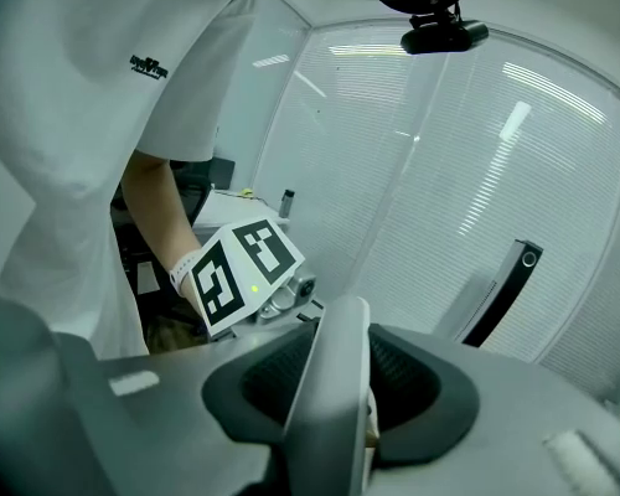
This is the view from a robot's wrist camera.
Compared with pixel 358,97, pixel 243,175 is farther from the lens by 0.575 metres.
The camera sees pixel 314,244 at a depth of 1.242 metres.
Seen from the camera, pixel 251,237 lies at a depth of 0.157 metres.
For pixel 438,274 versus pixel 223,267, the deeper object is pixel 438,274.
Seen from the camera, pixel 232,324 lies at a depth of 0.131 metres.
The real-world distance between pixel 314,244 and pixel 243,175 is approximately 0.857 metres.
